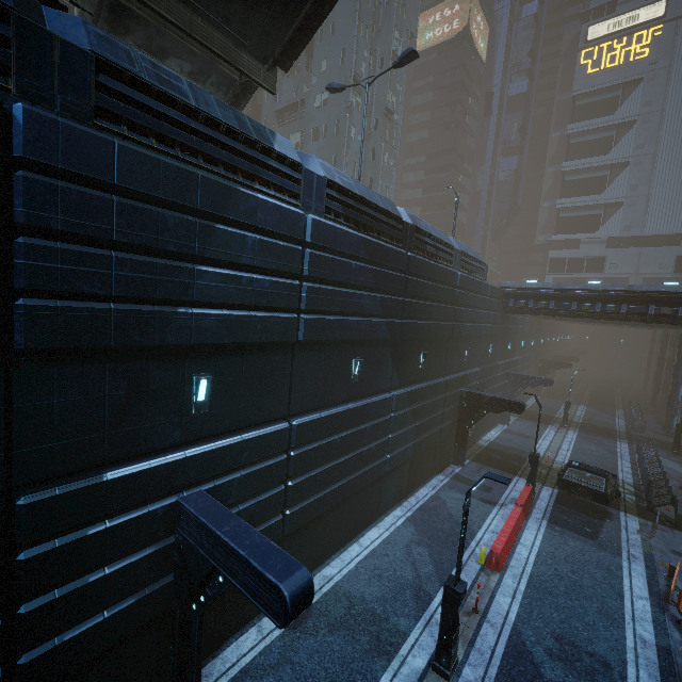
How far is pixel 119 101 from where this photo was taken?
20.6 ft

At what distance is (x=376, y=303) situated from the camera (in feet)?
41.7

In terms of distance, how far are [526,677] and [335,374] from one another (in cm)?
975

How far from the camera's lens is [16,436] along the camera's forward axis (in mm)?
5434

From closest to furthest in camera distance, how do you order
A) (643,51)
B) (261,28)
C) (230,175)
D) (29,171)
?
1. (29,171)
2. (230,175)
3. (261,28)
4. (643,51)

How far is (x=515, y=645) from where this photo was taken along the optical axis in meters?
10.0

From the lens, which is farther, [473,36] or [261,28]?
[473,36]

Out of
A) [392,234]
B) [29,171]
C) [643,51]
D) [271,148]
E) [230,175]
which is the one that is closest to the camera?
[29,171]

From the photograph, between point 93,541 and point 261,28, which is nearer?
point 93,541

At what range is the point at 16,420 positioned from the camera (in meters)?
5.41

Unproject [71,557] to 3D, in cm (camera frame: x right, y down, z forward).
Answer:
(-478, 385, 606)

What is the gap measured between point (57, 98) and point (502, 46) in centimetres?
7367

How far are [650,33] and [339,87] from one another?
216ft

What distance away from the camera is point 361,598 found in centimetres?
1119

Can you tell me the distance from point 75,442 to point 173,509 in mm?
2562

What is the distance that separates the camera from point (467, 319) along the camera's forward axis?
20797 mm

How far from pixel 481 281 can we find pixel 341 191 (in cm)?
1404

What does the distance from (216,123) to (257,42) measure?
5.74 m

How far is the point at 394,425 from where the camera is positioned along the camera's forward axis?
1511 centimetres

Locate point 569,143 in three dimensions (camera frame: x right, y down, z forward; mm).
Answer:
(39444, -34111, 58844)

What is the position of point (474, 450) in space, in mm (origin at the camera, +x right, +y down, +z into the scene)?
(9688, 7913, 24703)

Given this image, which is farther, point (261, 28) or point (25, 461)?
point (261, 28)

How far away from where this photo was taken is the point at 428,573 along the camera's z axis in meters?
12.5
